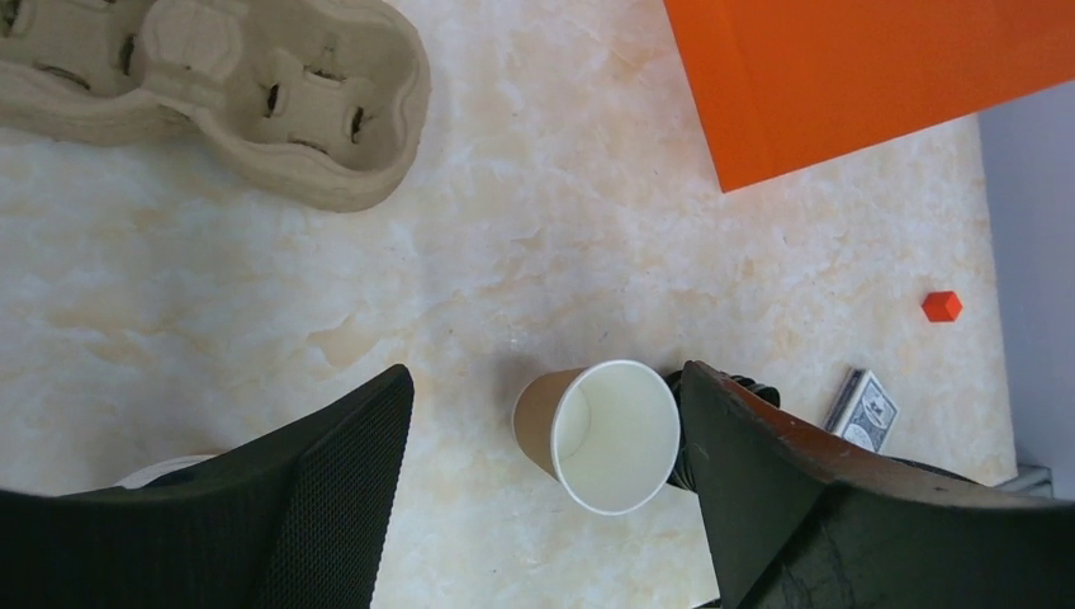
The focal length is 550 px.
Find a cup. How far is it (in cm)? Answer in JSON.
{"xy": [595, 418], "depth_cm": 40.2}
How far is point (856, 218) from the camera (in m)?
0.569
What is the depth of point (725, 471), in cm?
11.2
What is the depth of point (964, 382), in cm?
64.0
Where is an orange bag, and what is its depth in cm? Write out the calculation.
Position in the image: (823, 75)
Opposite edges: (694, 95), (1024, 95)
Size in pixels = 1024 - 694 = 330 px
True size ≈ 23.1 cm
Distance from the camera = focal length * true size / size in pixels = 550 * 23.1 / 330 = 38.5 cm
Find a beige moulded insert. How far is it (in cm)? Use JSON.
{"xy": [293, 76], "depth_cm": 29.9}
